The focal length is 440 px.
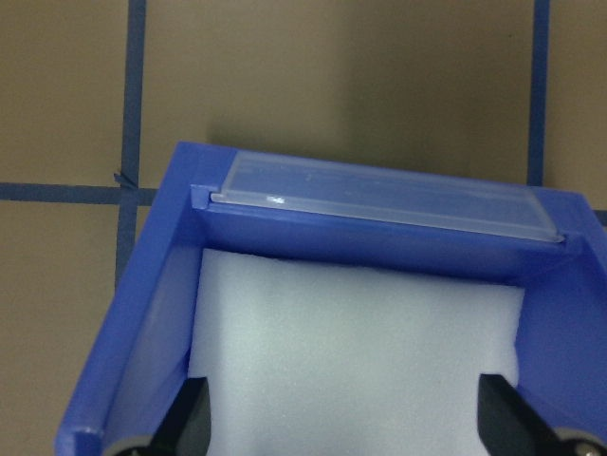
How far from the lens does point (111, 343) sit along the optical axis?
141 millimetres

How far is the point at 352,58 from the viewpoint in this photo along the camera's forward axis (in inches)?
10.15

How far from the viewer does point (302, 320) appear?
223mm

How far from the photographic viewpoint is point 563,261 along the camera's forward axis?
0.200 m

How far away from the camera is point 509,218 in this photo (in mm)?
194

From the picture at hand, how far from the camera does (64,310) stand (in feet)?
0.820

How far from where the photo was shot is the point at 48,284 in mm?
249

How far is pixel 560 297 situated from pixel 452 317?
50mm

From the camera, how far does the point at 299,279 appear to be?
0.732 ft

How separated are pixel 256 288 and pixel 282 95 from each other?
0.113 meters

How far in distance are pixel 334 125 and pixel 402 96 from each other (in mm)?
44

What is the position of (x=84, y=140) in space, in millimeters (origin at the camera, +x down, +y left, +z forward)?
(-50, 127, 249)

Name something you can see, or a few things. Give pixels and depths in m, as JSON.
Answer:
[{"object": "blue bin", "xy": [160, 285], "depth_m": 0.160}]

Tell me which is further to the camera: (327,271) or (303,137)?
(303,137)

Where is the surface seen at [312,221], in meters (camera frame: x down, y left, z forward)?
(-0.003, -0.002, 0.189)

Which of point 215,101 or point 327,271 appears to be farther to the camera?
point 215,101

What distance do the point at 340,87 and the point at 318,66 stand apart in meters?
0.018

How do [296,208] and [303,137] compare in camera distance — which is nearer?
[296,208]
